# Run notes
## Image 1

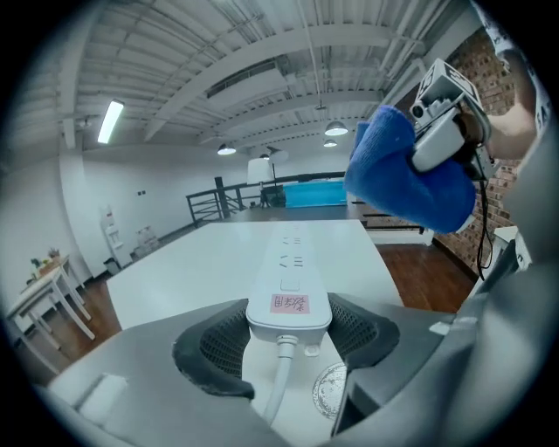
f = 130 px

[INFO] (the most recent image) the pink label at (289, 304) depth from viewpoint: 0.1 m
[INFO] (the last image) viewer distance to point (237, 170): 5.3 m
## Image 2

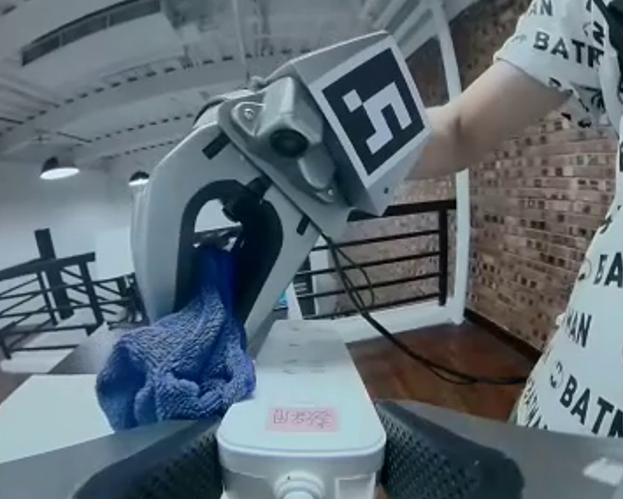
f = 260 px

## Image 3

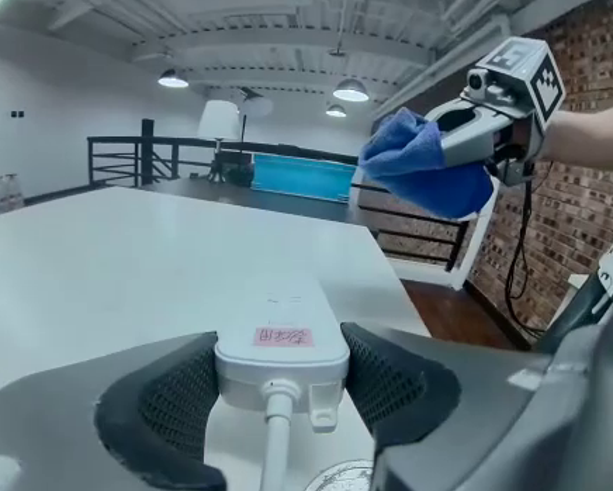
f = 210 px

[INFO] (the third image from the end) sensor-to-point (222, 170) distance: 4.8 m
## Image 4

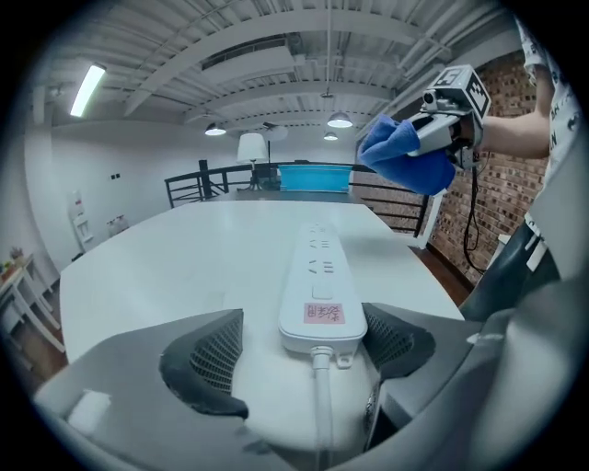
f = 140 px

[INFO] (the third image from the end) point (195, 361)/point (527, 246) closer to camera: point (195, 361)
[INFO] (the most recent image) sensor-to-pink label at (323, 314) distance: 0.1 m
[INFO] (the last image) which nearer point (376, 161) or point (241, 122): point (376, 161)
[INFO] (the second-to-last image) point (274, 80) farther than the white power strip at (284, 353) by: 3.7 m
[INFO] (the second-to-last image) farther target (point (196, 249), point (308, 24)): point (308, 24)
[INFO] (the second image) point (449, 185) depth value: 2.0 m
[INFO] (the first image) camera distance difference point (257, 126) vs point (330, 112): 0.6 m
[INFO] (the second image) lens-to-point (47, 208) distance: 3.3 m
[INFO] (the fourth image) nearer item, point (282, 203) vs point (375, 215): point (375, 215)
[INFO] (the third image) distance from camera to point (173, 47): 2.3 m
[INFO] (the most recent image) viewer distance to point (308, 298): 0.1 m
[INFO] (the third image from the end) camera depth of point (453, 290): 2.0 m
